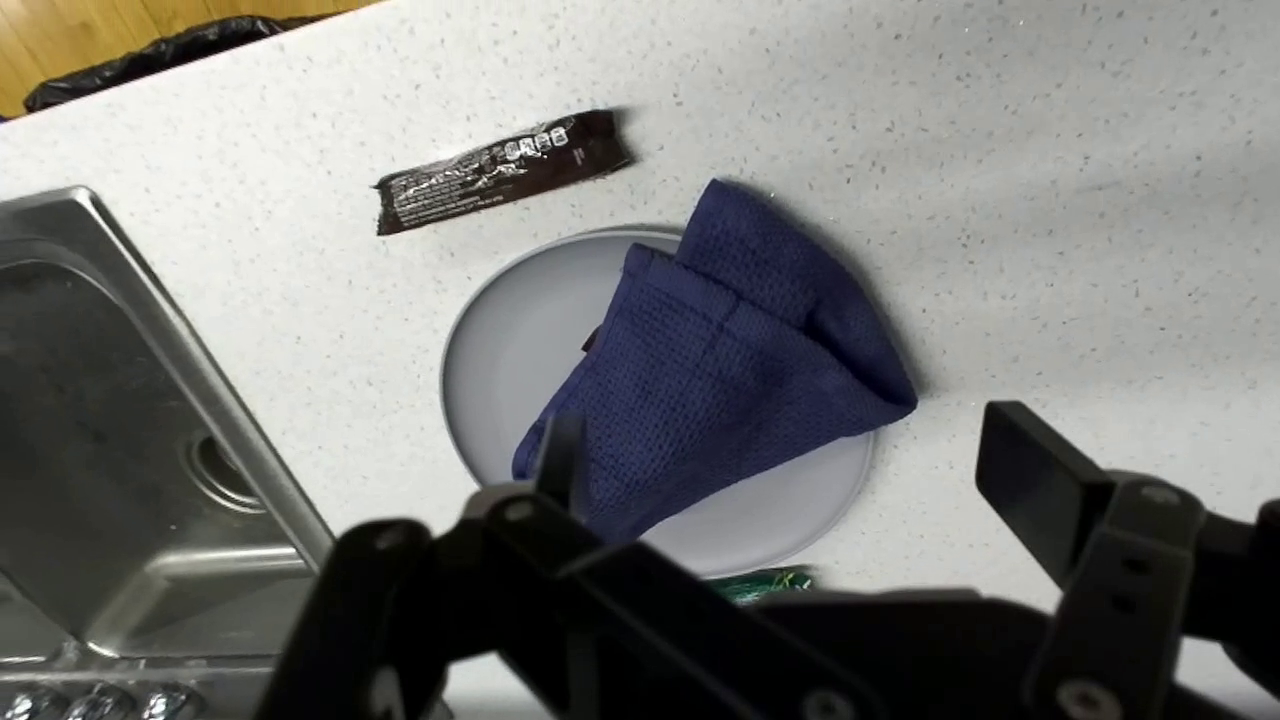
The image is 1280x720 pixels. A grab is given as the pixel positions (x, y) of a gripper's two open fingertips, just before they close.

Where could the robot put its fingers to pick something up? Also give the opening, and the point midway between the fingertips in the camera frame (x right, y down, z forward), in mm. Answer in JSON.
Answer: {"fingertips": [[476, 119], [516, 209]], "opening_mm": 49, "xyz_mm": [-77, -96, 377]}

